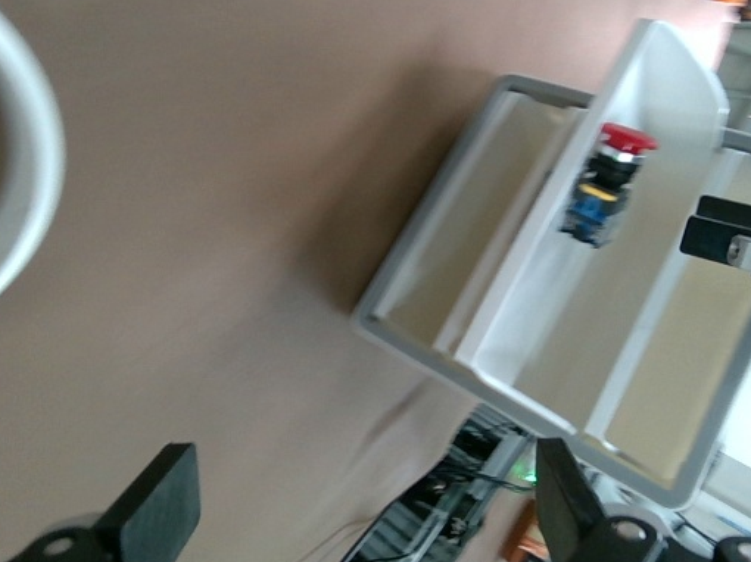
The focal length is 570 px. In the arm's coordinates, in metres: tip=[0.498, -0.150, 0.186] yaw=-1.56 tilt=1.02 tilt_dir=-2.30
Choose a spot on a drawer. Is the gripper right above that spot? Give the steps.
Drawer: at (594, 321)
Going straight down, the gripper lands at: (54, 205)
Offset right in the image ≈ 0.262 m
Offset up in the image ≈ -0.186 m
Image right, in the arm's axes = (cos(yaw), sin(yaw)) = (cos(-1.56), sin(-1.56)) = (0.011, -1.000)
Image up, in the arm's axes = (-sin(yaw), cos(yaw)) = (1.000, 0.011)
Move = offset right * image right + offset up * image up = 0.262 * (0.011, -1.000) + (-0.186) * (1.000, 0.011) = (-0.183, -0.264) m
New position = tip + move = (0.498, -0.150) + (-0.183, -0.264) = (0.315, -0.414) m
Distance to move = sqrt((-0.183)^2 + (-0.264)^2) = 0.321 m
Lined up (within 0.02 m)? 0.321 >= 0.02, so no
